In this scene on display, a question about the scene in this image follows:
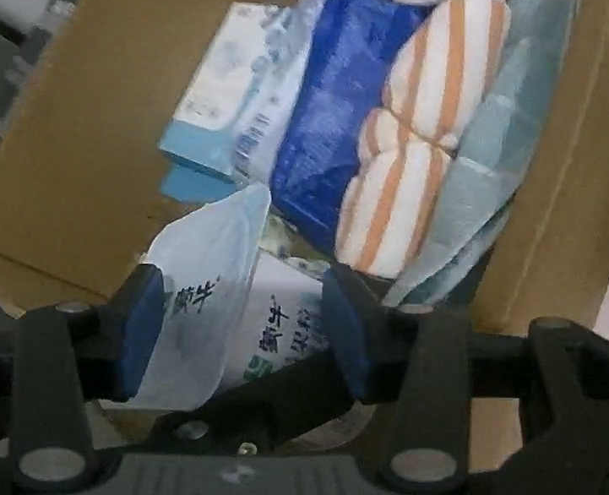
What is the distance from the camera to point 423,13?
0.954ft

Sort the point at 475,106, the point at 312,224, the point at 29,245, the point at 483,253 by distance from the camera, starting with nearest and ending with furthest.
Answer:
the point at 483,253
the point at 475,106
the point at 312,224
the point at 29,245

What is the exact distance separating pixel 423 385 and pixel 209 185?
0.316 metres

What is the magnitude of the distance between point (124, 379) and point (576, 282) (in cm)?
15.7

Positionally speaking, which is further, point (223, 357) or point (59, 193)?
point (59, 193)

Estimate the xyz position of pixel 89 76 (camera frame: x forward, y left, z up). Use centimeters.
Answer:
(34.6, 12.5, 9.8)

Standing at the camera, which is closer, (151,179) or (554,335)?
(554,335)

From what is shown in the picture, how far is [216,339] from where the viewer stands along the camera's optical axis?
0.461 feet

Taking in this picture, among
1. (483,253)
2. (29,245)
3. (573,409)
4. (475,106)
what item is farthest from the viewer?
(29,245)

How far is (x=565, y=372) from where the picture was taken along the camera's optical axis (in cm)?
7.9

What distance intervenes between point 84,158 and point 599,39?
296mm

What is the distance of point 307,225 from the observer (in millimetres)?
307

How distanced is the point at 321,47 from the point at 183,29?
0.123 metres

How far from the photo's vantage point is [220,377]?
5.61 inches

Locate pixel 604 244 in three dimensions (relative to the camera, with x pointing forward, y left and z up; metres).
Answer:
(0.215, -0.110, -0.003)

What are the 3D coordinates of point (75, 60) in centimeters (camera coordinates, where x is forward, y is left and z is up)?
(33.6, 13.1, 10.5)

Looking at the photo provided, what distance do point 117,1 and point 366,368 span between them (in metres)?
0.317

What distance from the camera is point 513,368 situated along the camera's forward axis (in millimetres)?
95

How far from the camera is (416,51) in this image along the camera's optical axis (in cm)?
26.3

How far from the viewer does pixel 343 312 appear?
119 millimetres

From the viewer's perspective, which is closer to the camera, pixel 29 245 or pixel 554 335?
pixel 554 335

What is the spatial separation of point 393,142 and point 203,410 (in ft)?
0.527

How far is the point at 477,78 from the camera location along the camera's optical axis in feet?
0.843
